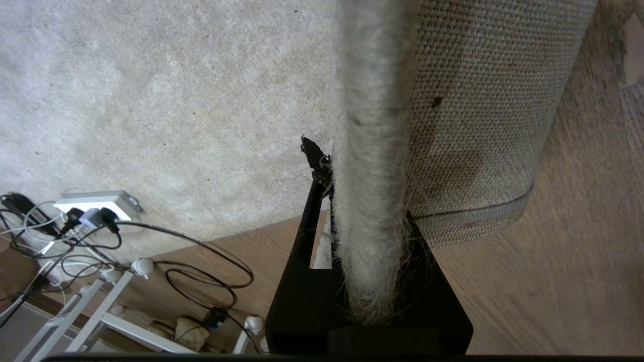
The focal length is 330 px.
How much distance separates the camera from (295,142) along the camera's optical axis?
416 millimetres

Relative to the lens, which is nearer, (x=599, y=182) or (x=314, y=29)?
(x=314, y=29)

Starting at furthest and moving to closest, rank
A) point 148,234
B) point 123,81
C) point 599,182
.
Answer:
point 148,234 > point 123,81 > point 599,182

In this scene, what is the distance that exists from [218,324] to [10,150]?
645 mm

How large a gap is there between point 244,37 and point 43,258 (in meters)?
0.970

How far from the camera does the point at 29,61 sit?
1.412ft

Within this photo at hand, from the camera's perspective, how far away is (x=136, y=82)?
410 mm

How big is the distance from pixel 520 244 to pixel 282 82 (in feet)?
1.240

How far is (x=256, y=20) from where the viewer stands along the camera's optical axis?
31.3cm

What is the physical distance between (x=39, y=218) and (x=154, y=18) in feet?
2.236

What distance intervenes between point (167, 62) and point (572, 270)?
1.941 feet

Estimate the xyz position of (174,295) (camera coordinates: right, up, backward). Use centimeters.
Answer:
(-43.4, -32.6, -95.0)

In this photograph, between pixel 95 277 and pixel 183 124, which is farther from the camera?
pixel 95 277

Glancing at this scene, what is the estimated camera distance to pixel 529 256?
455 mm

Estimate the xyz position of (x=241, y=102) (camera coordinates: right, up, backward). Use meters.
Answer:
(-0.098, 0.098, -0.392)

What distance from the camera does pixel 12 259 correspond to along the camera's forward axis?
3.034 feet

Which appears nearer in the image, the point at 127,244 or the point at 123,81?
the point at 123,81

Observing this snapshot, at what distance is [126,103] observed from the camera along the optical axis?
0.442 m

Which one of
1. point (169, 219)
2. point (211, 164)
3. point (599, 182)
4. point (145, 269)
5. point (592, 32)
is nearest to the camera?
point (592, 32)

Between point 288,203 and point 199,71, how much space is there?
231 millimetres

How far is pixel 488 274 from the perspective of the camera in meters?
0.511

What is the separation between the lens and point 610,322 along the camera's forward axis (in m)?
0.513

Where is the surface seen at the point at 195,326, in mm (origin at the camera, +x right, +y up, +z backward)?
(-405, -449, -1029)
